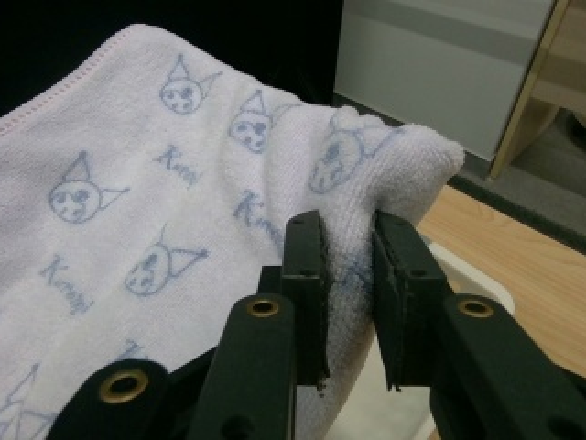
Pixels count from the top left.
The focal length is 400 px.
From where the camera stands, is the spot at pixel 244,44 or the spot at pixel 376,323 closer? The spot at pixel 376,323
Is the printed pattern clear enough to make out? Yes, the blue line drawings can be made out, though the image is a little soft.
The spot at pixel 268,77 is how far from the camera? 50 inches
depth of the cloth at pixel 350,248 4 inches
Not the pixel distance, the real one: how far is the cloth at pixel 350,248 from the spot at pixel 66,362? 3 inches
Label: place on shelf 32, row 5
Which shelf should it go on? It should go on shelf 32.
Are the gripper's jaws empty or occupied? Occupied
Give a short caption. Robot gripper pinching a printed towel
